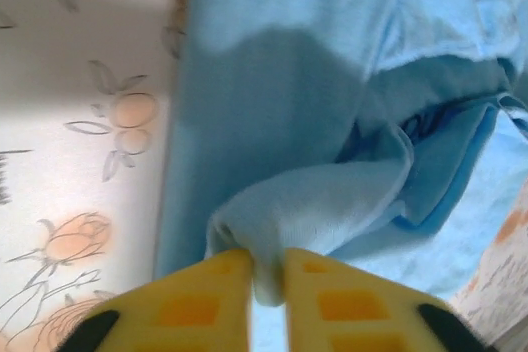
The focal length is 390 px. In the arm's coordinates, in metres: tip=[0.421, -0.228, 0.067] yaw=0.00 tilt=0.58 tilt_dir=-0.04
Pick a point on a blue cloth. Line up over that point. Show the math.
Blue cloth: at (380, 26)
Where the gripper would land: (193, 179)
Gap right in the picture ≈ 0.067 m
Gap up in the picture ≈ 0.042 m
Picture right, in the arm's axes = (cos(yaw), sin(yaw)) = (cos(0.00), sin(0.00)) = (1.000, 0.000)
Picture up, in the arm's axes = (-sin(yaw), cos(yaw)) = (0.000, 1.000)
Move = gap right × picture right + gap up × picture up = 0.067 × (1.000, 0.000) + 0.042 × (0.000, 1.000) = (0.067, 0.042) m
Target = tip + move = (0.421, -0.228) + (0.067, 0.042) = (0.488, -0.186) m
Distance to move = √(0.067² + 0.042²) = 0.079 m
Already lined up (within 0.02 m)? 0.079 ≥ 0.02, so no
